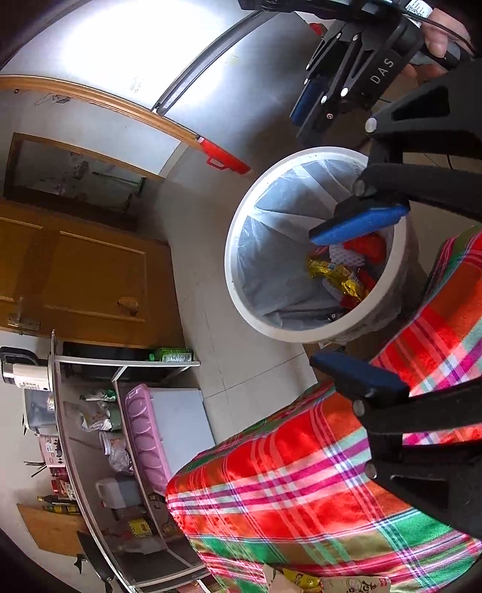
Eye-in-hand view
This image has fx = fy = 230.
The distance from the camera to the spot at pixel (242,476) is 18.3 cm.
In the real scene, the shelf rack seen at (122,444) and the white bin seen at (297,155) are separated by 124.5 cm, point to point.
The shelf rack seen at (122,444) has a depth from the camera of 79.6 cm.
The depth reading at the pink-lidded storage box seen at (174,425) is 83.2 cm.
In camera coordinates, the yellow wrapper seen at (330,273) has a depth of 33.5 cm.
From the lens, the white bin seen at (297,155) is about 25.6 cm away.
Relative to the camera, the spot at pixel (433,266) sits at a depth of 21.0 cm.
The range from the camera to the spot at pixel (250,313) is 27.4 cm.
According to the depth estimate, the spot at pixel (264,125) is 51.8 cm from the camera.
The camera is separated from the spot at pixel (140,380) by 112.0 cm.
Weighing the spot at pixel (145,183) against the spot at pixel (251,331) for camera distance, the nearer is the spot at pixel (251,331).
